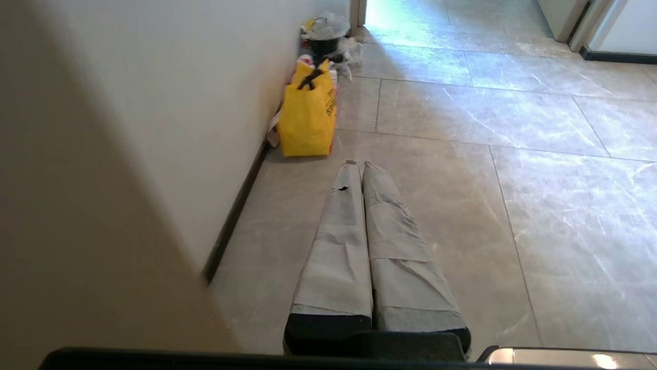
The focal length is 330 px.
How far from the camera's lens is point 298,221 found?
0.955 meters

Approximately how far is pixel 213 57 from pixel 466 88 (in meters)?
1.148

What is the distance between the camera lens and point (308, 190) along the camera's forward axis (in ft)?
3.406

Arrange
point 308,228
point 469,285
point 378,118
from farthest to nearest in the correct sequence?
point 378,118 > point 308,228 > point 469,285

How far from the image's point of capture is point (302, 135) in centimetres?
104.8

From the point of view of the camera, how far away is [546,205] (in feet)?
3.306

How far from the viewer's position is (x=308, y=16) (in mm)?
1574

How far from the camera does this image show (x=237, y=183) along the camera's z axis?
3.111 feet

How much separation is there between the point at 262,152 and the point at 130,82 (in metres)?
0.620

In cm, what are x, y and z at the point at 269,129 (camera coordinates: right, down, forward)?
(-20.3, -20.9, 114.4)

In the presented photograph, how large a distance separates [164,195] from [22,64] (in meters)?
0.460

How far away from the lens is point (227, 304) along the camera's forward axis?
78.3 cm

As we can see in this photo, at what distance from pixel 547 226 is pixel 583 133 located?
0.555 m

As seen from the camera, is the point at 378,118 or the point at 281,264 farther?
the point at 378,118

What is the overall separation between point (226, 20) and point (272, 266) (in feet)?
1.991

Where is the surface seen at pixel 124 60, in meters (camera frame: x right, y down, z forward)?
(-0.298, -0.189, 0.482)

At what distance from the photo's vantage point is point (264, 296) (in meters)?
0.800

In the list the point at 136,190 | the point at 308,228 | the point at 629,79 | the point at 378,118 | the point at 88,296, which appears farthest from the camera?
the point at 629,79

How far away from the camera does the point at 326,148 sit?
1.105 meters

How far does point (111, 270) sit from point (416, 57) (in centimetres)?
170.1

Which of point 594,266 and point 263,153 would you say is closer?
point 594,266

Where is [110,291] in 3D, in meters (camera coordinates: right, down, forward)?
(-0.173, 0.080, 0.263)

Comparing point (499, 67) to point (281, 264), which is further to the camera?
point (499, 67)
